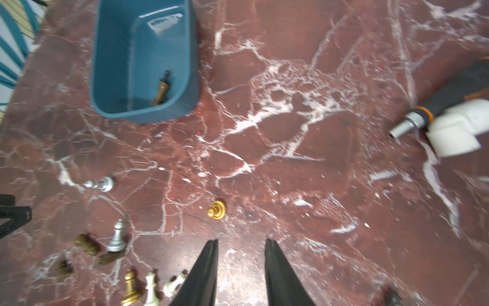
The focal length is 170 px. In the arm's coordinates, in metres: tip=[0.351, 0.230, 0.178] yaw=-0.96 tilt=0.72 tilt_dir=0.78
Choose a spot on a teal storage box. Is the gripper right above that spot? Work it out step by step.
Teal storage box: pixel (145, 43)
Spot straight below the gripper: (257, 216)
Offset right in the picture: about -0.216 m
Offset up in the picture: about 0.300 m
Picture right, in the arm's axes = (cos(yaw), sin(yaw)) = (cos(-0.96), sin(-0.96)) = (0.574, -0.819)
Picture up, in the arm's axes = (-sin(yaw), cos(yaw)) = (0.819, 0.574)
Move = offset right * picture right + offset up * picture up = -0.216 * (0.574, -0.819) + 0.300 * (0.819, 0.574) = (0.122, 0.349) m
Target = tip + move = (0.351, 0.230) + (0.122, 0.349) = (0.473, 0.579) m
Length of the move = sqrt(0.122^2 + 0.349^2) = 0.370 m
Lined up (within 0.02 m)? 0.370 >= 0.02, so no
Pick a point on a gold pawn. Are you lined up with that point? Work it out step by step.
Gold pawn: pixel (218, 204)
Spot straight below the gripper: (257, 216)
Offset right in the picture: about -0.059 m
Offset up in the picture: about 0.015 m
Picture right, in the arm's axes = (cos(yaw), sin(yaw)) = (cos(-0.96), sin(-0.96)) = (0.574, -0.819)
Picture up, in the arm's axes = (-sin(yaw), cos(yaw)) = (0.819, 0.574)
Move = offset right * picture right + offset up * picture up = -0.059 * (0.574, -0.819) + 0.015 * (0.819, 0.574) = (-0.022, 0.057) m
Target = tip + move = (0.351, 0.230) + (-0.022, 0.057) = (0.329, 0.287) m
Length of the move = sqrt((-0.022)^2 + 0.057^2) = 0.061 m
Lined up (within 0.02 m)? 0.061 >= 0.02, so no
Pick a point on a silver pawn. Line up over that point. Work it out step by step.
Silver pawn: pixel (106, 184)
Spot straight below the gripper: (257, 216)
Offset right in the picture: about -0.258 m
Offset up in the picture: about 0.044 m
Picture right, in the arm's axes = (cos(yaw), sin(yaw)) = (cos(-0.96), sin(-0.96)) = (0.574, -0.819)
Picture up, in the arm's axes = (-sin(yaw), cos(yaw)) = (0.819, 0.574)
Move = offset right * picture right + offset up * picture up = -0.258 * (0.574, -0.819) + 0.044 * (0.819, 0.574) = (-0.112, 0.237) m
Target = tip + move = (0.351, 0.230) + (-0.112, 0.237) = (0.239, 0.467) m
Length of the move = sqrt((-0.112)^2 + 0.237^2) = 0.262 m
Lined up before moving (within 0.02 m)? 0.262 >= 0.02, so no
